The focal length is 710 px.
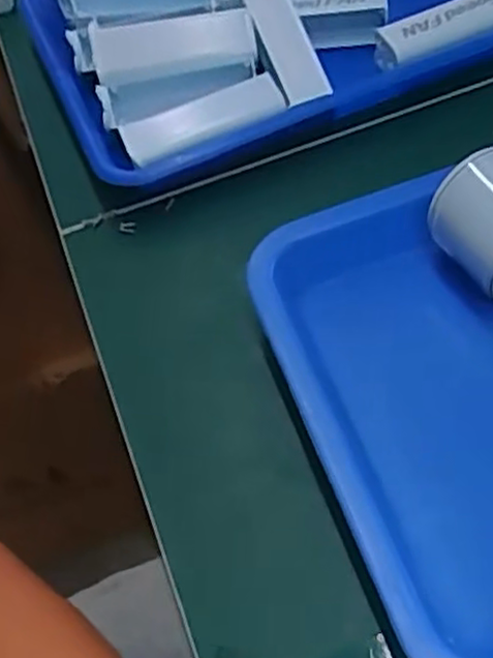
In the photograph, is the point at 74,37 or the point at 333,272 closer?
the point at 333,272

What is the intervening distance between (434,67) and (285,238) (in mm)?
179

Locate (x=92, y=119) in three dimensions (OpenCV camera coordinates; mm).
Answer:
(-94, -128, 489)

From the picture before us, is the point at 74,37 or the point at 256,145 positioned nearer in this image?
the point at 256,145

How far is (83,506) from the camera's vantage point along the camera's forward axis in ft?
3.164

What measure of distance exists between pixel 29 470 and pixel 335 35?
67.0 centimetres

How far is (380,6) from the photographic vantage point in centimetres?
51.1

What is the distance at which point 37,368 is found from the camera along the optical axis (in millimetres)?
797

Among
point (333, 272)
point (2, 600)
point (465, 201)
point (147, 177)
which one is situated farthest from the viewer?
point (147, 177)

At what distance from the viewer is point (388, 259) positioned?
0.397 metres

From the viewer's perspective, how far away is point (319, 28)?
519 mm

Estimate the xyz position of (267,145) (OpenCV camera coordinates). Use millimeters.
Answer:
(15, -111, 465)

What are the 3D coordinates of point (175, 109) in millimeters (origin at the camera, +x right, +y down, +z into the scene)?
(-41, -131, 468)

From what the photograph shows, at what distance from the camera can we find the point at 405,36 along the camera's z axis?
48.6 cm

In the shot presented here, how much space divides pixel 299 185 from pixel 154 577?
29.6 cm

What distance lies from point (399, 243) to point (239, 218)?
0.351 ft

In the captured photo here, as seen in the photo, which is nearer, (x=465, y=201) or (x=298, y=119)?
(x=465, y=201)

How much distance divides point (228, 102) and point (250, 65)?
30 millimetres

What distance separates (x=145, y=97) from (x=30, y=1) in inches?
6.41

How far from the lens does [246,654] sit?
0.290 m

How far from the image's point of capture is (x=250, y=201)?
0.468m

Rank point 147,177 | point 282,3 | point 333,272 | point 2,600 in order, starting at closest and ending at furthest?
point 2,600 → point 333,272 → point 147,177 → point 282,3

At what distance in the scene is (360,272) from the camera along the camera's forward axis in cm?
39.7
